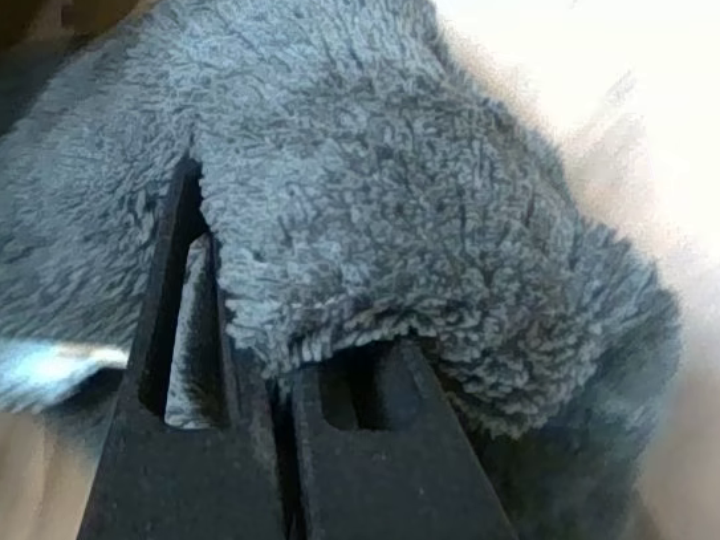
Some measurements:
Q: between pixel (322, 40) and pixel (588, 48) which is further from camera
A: Pixel (588, 48).
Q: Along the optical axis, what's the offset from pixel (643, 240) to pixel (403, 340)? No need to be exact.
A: -0.05 meters.
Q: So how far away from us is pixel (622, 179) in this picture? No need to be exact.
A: 0.14 meters.
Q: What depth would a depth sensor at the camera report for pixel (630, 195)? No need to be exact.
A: 0.14 meters.
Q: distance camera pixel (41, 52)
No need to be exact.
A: 0.15 meters.
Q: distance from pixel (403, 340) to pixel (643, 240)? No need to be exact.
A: 0.06 meters.
